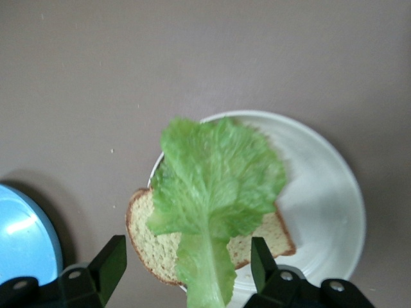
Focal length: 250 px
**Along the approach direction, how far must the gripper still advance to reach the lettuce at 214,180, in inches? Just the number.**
1.8

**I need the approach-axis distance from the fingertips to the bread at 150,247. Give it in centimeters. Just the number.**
7.2

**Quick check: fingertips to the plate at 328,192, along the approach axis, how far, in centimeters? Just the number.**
5.7

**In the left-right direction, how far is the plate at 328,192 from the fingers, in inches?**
right: 4.7

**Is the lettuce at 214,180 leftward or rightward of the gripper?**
right

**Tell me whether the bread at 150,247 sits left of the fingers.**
Yes

